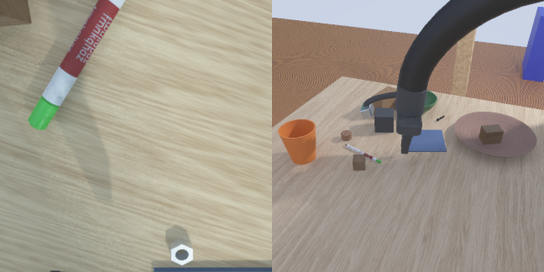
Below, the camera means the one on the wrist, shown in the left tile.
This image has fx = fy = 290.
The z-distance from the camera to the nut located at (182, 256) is 5.3 inches.
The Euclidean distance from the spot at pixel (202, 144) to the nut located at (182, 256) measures 2.1 inches.
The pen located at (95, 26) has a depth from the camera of 4.1 inches.
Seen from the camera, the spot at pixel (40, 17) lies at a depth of 4.4 inches.
